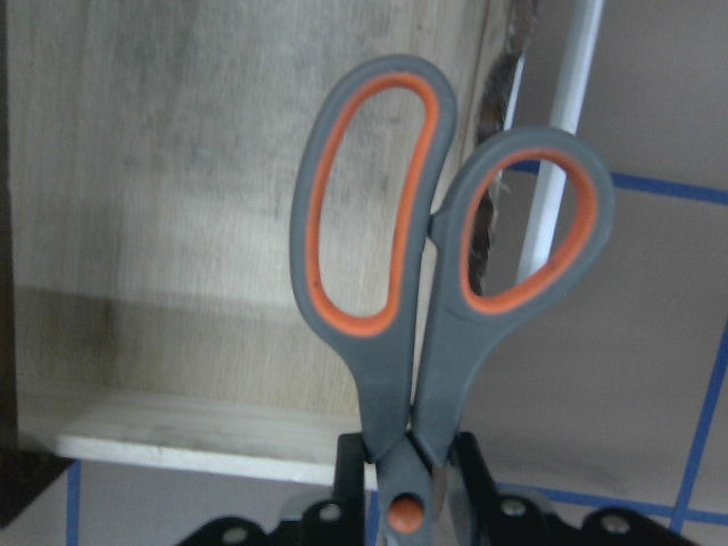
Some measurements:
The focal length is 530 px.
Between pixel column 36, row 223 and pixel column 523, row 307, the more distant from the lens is pixel column 36, row 223.
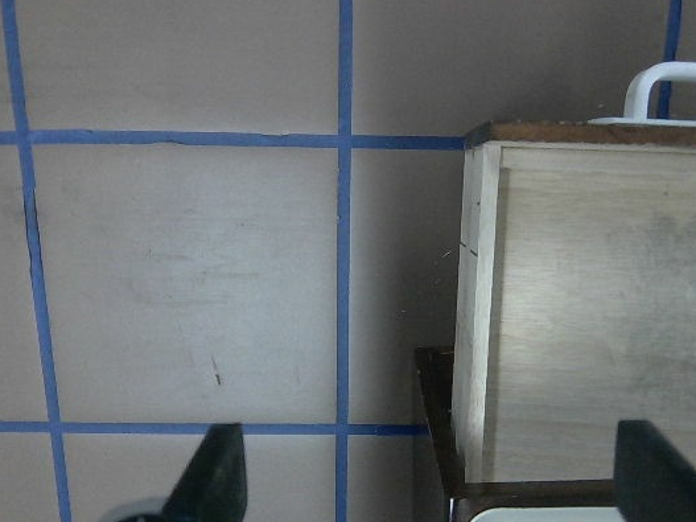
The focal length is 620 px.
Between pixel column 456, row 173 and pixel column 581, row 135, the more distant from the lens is pixel column 456, row 173.
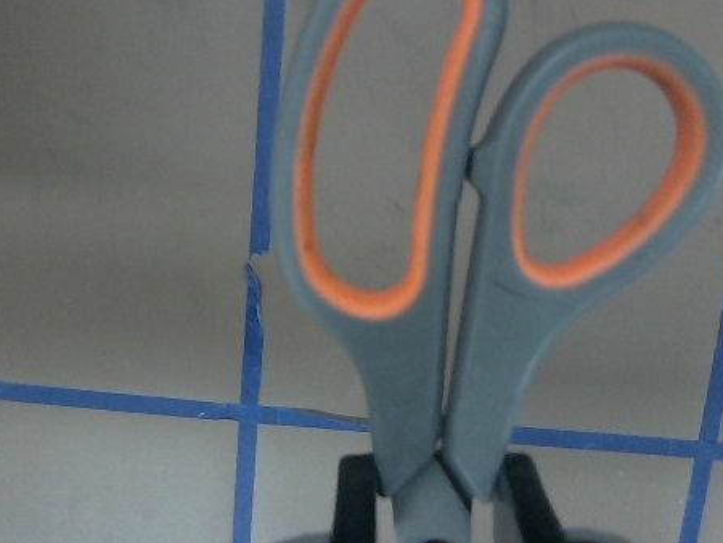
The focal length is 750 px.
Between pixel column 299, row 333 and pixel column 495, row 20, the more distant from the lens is pixel column 299, row 333.
